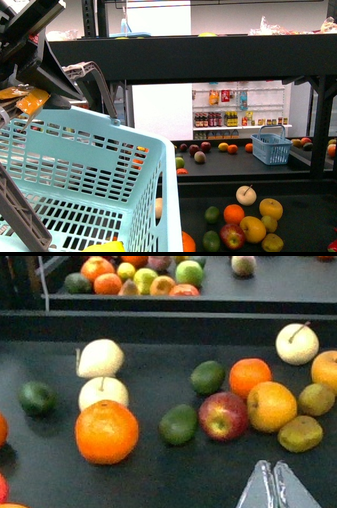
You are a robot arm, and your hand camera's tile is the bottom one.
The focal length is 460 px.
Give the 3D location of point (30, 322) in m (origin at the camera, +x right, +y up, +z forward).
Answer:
(-0.316, 0.138, 1.104)

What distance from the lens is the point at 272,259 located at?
1597mm

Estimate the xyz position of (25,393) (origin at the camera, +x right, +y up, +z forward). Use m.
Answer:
(-0.249, -0.020, 0.846)

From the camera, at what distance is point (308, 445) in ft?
2.295

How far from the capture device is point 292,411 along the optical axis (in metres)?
0.737

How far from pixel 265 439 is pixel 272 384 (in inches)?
3.68

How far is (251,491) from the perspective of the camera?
8.3 centimetres

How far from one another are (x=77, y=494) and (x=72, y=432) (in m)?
0.154

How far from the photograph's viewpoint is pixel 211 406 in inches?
29.04

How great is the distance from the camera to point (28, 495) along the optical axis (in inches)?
27.34

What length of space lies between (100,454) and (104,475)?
0.039 meters

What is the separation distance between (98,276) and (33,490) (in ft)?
2.542

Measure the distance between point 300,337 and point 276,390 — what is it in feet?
0.725

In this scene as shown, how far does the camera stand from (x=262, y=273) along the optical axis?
1.485 metres

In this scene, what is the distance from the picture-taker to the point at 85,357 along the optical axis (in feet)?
3.046

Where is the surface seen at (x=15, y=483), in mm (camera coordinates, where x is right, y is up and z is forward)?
(-227, -153, 718)

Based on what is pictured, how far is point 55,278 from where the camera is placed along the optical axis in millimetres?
1429

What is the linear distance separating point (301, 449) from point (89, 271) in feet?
3.042
